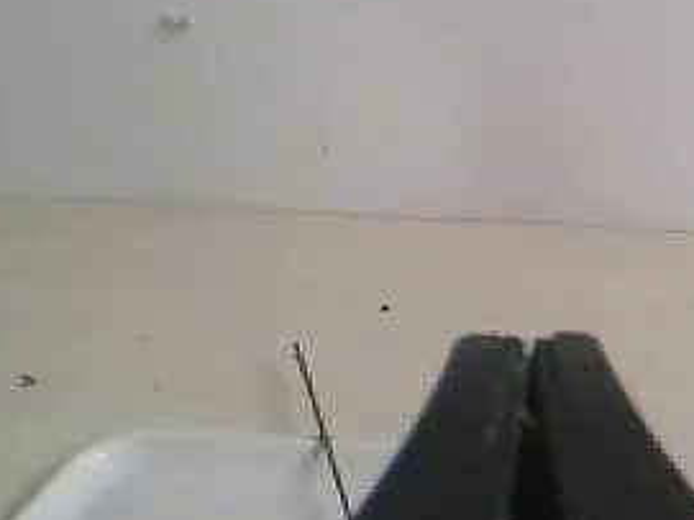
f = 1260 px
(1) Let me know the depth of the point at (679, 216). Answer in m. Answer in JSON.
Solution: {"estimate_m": 0.696}
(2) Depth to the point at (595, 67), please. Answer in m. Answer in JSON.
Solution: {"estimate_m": 0.667}
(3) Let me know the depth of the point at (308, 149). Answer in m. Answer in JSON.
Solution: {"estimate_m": 0.745}
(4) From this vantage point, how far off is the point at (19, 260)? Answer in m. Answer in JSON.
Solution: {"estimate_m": 0.739}
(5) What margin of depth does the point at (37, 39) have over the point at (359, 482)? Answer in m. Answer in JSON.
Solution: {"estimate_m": 0.256}
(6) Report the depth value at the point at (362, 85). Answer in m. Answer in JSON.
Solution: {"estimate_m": 0.714}
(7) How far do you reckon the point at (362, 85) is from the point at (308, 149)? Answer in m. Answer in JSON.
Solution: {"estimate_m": 0.055}
